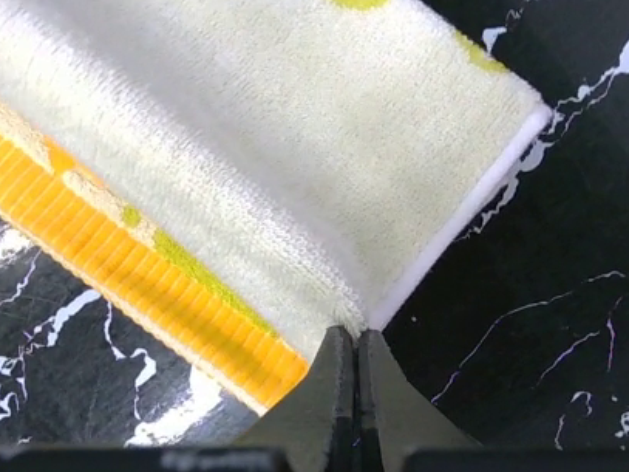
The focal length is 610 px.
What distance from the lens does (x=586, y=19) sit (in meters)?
0.195

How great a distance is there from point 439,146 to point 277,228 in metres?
0.052

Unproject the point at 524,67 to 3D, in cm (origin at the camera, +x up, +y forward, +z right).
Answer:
(5.5, 19.6, 6.9)

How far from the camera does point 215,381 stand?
0.670ft

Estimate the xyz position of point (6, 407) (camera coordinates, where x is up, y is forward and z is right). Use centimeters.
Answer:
(-5.8, 21.0, -10.4)

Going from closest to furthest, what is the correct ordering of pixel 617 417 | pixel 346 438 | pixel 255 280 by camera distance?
1. pixel 346 438
2. pixel 255 280
3. pixel 617 417

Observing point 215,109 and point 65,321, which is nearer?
point 215,109

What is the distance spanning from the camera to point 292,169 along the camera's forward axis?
0.164 meters

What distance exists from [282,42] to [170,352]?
0.348 ft

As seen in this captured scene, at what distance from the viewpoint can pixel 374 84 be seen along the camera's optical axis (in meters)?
0.170

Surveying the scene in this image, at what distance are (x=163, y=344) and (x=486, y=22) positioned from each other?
5.94 inches

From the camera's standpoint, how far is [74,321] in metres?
0.209

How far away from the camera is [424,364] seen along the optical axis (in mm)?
198

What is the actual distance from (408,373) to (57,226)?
122 millimetres

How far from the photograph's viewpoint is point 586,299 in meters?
0.194

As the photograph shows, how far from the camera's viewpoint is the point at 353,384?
0.109 m

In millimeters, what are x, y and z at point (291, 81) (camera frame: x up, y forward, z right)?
(42, 170, -6)

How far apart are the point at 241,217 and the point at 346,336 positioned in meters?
0.039

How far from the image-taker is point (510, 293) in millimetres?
196

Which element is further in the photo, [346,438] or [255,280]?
[255,280]

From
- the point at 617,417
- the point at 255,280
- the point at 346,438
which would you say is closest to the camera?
the point at 346,438

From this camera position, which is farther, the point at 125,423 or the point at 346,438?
the point at 125,423

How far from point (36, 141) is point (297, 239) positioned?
10.0 centimetres
